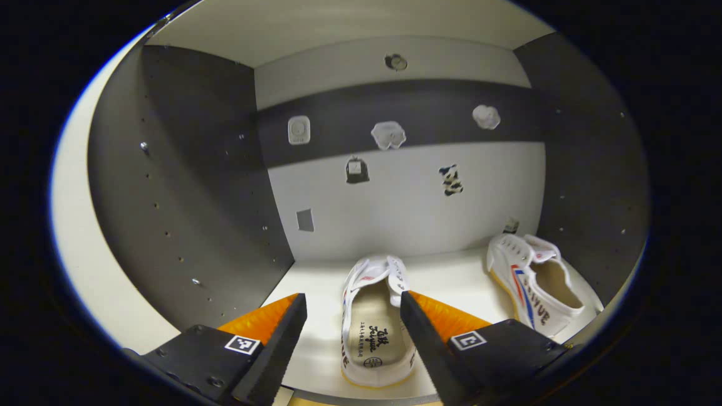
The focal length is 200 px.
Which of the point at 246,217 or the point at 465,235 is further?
the point at 465,235

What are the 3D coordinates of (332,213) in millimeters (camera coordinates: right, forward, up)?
(-44, 309, -19)

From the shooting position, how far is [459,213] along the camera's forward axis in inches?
11.35

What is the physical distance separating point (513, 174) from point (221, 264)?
43.4cm

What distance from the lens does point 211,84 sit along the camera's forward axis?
0.501 feet

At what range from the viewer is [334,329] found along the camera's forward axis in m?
0.192

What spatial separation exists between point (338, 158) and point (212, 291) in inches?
10.02

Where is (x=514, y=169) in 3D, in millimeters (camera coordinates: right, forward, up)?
(250, 252, 61)

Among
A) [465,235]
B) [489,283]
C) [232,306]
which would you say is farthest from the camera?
[465,235]

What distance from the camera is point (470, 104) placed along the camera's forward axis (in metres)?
0.229

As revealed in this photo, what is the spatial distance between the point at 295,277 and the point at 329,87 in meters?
0.344

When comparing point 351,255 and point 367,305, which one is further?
point 351,255

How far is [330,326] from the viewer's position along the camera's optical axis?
197mm

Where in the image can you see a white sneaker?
(374,322)

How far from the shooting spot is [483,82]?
0.210 m

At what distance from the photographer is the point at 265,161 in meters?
0.290

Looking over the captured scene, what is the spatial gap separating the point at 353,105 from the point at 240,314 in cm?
35.0

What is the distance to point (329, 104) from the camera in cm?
25.0
